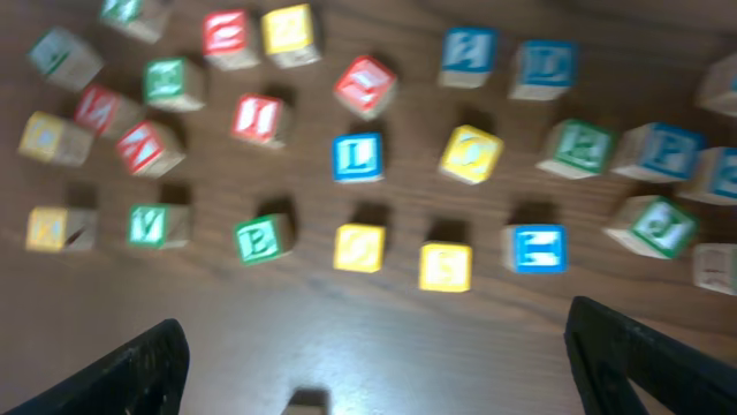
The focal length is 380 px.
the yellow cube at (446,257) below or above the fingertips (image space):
above
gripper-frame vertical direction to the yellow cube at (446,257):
down
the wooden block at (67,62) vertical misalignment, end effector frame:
up 5.2 cm
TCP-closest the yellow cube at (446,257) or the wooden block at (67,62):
yellow cube
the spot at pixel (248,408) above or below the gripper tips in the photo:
below
